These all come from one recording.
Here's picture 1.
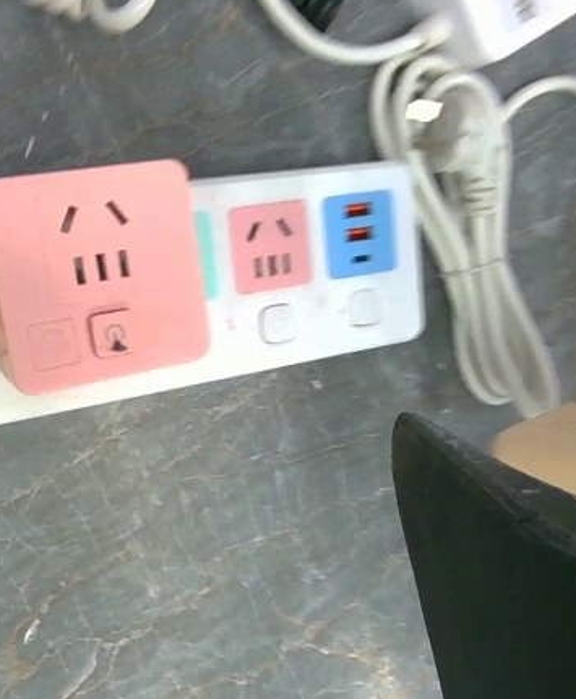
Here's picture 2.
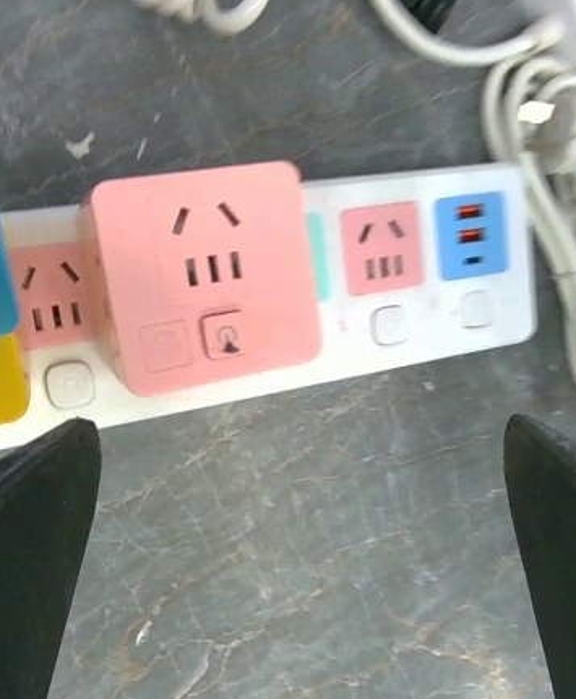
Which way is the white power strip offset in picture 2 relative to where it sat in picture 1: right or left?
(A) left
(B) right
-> (B)
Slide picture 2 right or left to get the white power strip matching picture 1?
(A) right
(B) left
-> (B)
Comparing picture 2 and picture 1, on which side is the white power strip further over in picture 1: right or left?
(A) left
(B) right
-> (A)
